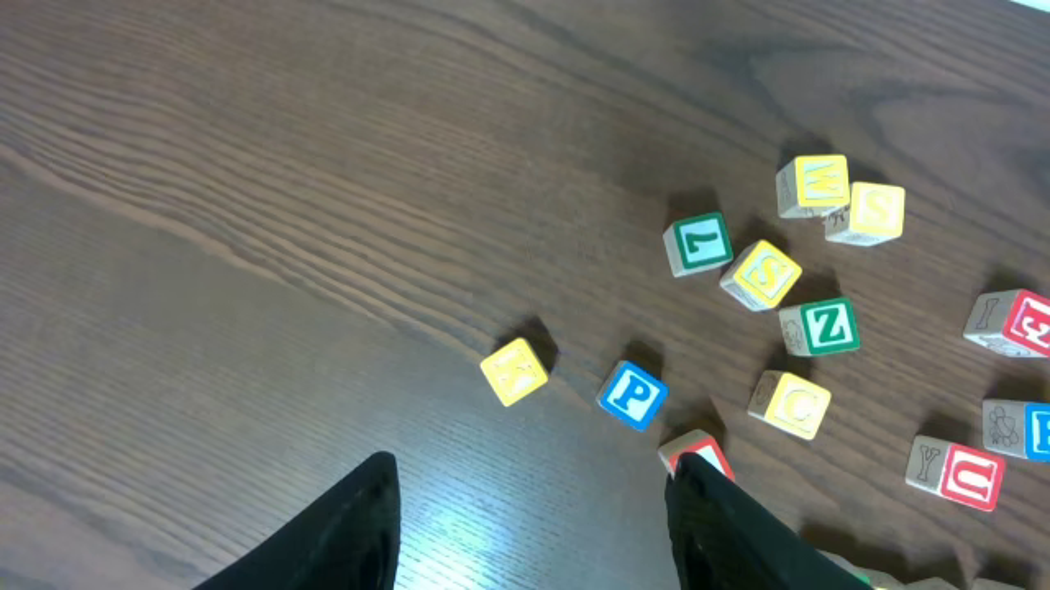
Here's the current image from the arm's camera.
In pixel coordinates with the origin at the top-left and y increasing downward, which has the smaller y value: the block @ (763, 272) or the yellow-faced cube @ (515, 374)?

The block

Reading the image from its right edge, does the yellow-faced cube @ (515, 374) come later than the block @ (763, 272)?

Yes

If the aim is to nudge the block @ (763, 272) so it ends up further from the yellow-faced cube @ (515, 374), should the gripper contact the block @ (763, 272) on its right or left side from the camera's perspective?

Left

